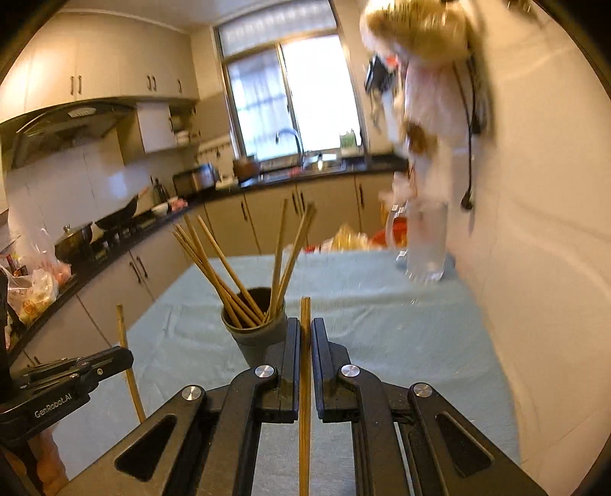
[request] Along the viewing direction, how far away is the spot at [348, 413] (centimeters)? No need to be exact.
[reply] 6 cm
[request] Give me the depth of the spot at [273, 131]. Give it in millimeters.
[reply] 1866 mm
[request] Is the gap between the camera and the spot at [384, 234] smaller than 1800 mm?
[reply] yes
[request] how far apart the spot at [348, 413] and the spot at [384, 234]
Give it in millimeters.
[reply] 916 mm
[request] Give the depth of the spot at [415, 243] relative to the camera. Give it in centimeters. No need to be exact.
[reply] 39 cm
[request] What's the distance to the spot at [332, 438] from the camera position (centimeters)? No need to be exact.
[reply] 20 cm
